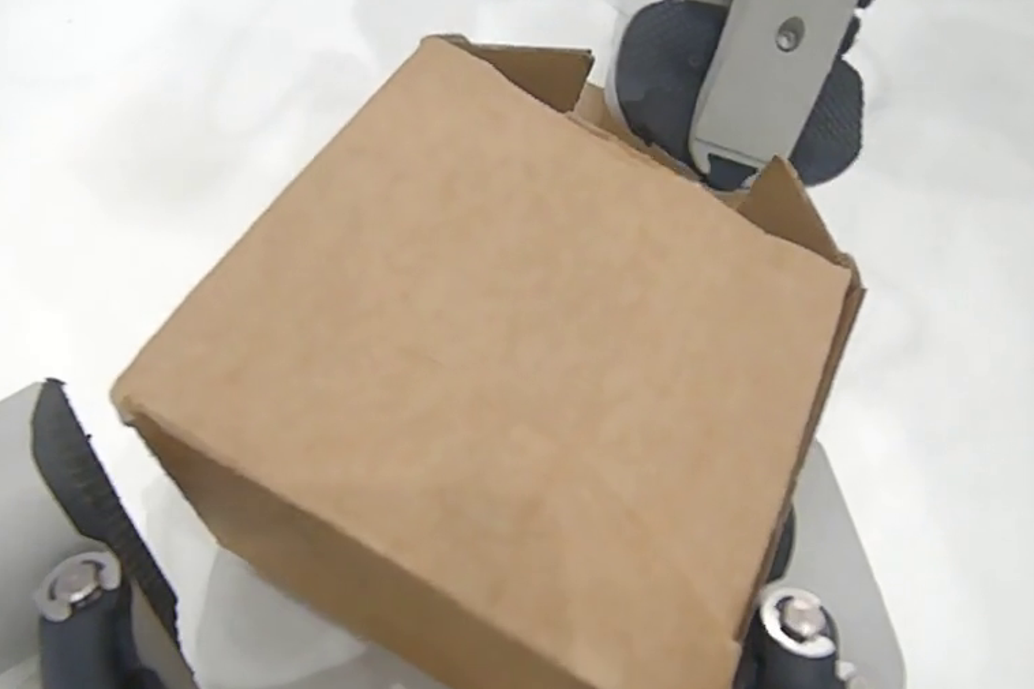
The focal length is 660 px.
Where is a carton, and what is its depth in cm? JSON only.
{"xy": [497, 390], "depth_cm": 9.8}
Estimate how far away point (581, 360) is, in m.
0.103
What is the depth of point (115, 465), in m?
0.151
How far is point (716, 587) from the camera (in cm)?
8.8
